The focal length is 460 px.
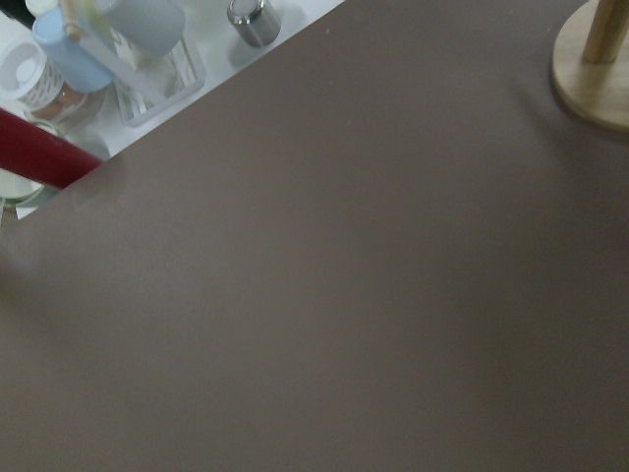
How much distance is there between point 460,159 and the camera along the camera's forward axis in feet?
1.26

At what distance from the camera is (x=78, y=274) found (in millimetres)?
491

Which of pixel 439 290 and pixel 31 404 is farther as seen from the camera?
pixel 31 404

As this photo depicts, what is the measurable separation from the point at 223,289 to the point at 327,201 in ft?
0.42

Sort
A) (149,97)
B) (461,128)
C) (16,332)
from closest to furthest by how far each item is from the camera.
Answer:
(461,128) < (16,332) < (149,97)

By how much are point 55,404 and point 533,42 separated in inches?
22.18

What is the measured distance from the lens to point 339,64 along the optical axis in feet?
1.47

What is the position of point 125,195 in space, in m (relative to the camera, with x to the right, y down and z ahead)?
(-0.206, -0.047, 0.497)

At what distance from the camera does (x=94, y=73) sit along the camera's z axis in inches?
22.05

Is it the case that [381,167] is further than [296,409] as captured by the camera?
Yes

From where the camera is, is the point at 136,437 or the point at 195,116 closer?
the point at 136,437

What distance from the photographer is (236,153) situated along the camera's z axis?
1.515 feet

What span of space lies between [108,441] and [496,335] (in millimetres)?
360

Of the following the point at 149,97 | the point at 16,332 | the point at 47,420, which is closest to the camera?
the point at 47,420

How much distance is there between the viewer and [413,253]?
1.240 ft

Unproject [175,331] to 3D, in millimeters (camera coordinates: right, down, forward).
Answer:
(-132, 88, 434)

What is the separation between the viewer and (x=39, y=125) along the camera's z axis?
2.146 ft

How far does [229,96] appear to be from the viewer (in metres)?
0.48

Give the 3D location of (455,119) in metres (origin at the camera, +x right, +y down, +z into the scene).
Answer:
(0.121, -0.103, 0.395)

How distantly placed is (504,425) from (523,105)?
0.827ft

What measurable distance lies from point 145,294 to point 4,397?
0.20m

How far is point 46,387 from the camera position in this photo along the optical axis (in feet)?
1.53

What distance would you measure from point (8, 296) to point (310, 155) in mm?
382
